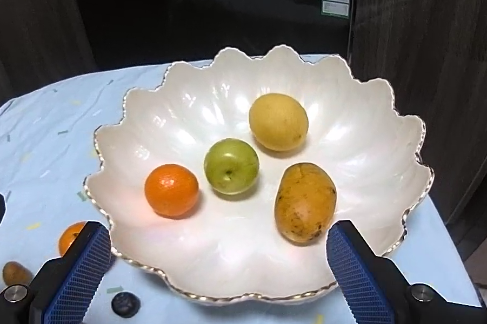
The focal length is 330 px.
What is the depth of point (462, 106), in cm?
45.9
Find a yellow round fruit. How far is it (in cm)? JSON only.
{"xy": [277, 116], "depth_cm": 29.6}
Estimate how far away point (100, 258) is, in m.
0.105
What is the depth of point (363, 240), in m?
0.097
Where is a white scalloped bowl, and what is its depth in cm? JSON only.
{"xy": [226, 253], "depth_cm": 25.1}
